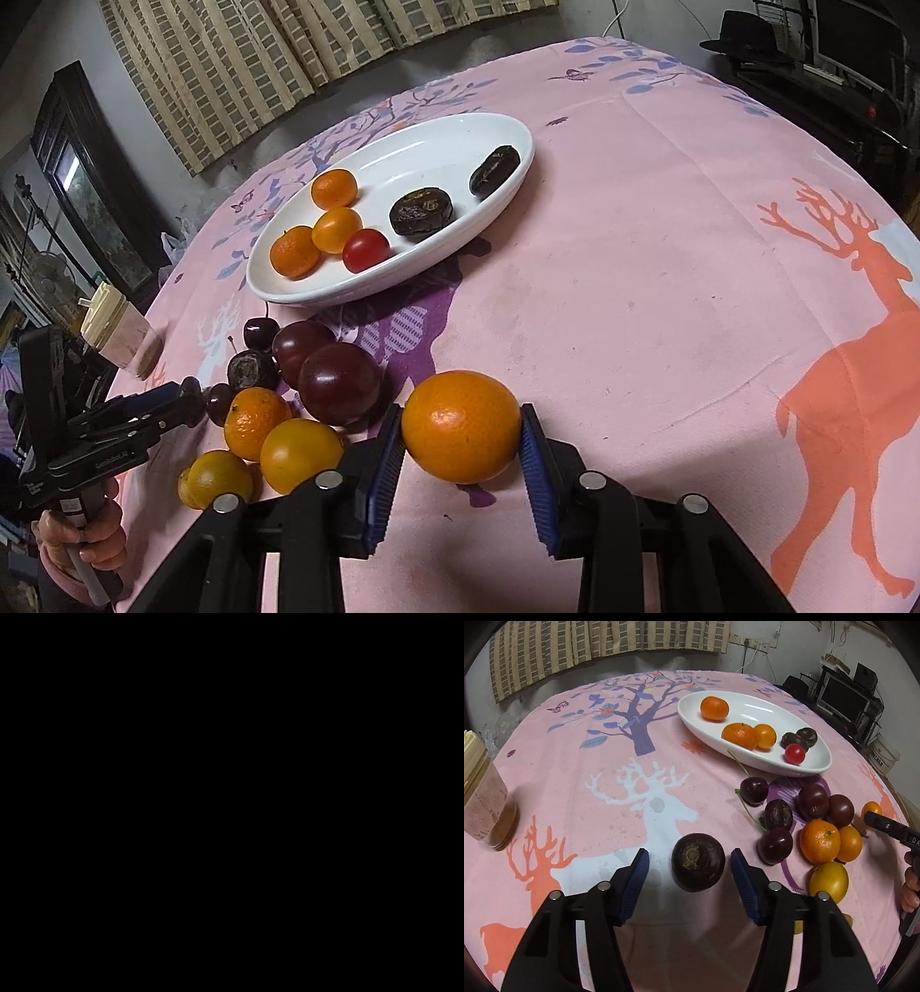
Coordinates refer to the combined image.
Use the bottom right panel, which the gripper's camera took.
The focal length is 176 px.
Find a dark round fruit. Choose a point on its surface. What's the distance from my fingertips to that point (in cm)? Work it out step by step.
Where the fingertips would meet: pixel (689, 854), depth ≈ 13.1 cm
Dark round fruit: pixel (698, 862), depth ≈ 10.7 cm
Forward = object depth − fingertip depth = 10.7 − 13.1 = -2.4 cm
Right of the fingertips ≈ 0.6 cm
Down from the fingertips ≈ -0.1 cm
Straight-line distance = √(forward² + right² + down²) = √((-2.4)² + 0.6² + (-0.1)²) = 2.5 cm
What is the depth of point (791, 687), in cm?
87.5
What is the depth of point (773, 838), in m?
0.12
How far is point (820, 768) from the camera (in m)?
0.18
